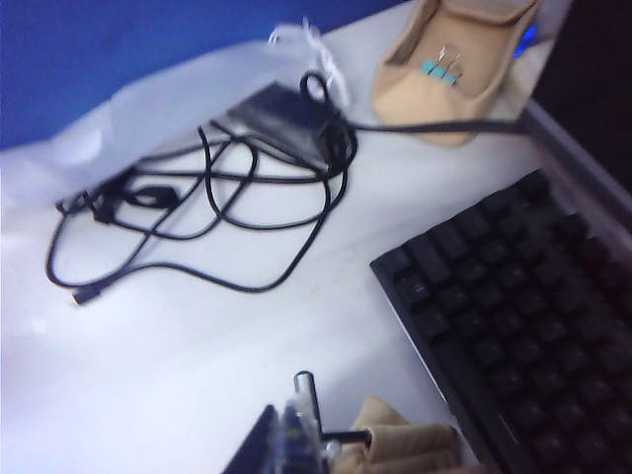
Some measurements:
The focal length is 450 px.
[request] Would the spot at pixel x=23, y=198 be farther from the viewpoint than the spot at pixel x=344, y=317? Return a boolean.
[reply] True
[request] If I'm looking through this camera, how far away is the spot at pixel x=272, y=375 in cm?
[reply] 32.1
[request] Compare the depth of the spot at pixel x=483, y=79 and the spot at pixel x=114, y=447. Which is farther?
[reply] spot at pixel x=483, y=79
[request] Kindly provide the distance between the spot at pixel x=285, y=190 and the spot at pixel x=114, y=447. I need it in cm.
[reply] 22.9
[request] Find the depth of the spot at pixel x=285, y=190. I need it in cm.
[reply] 38.1
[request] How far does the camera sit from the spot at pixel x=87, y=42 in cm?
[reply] 36.7
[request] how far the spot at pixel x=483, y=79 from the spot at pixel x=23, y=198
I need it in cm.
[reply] 40.5
